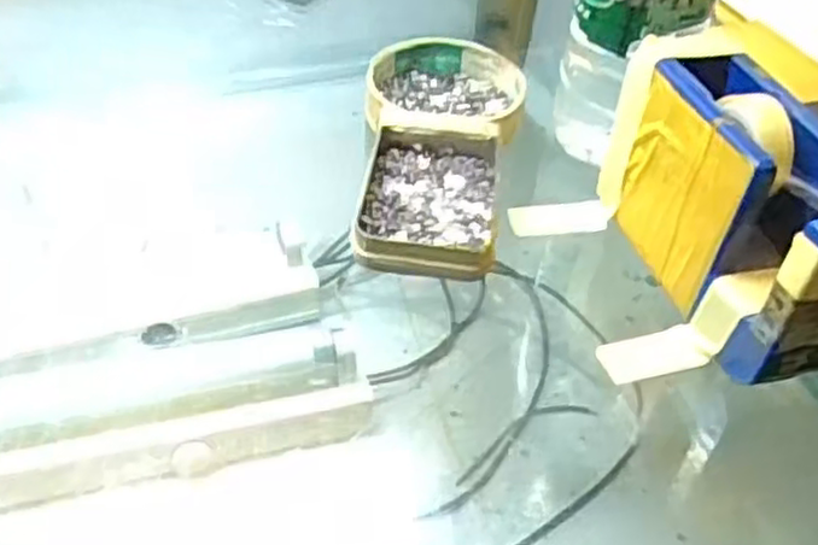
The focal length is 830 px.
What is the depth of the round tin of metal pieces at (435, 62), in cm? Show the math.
Edges: (365, 86), (526, 92)
Actual span ≈ 8.5 cm
Span in pixels = √((526 - 365)² + (92 - 86)²) = 161 px
Depth = focal length × actual span / span in pixels = 830 × 8.5 / 161 = 43.8 cm
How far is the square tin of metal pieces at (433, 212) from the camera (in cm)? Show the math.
Edges: (424, 132), (424, 275)
Actual span ≈ 6.5 cm
Span in pixels = 275 - 132 = 143 px
Depth = focal length × actual span / span in pixels = 830 × 6.5 / 143 = 37.7 cm
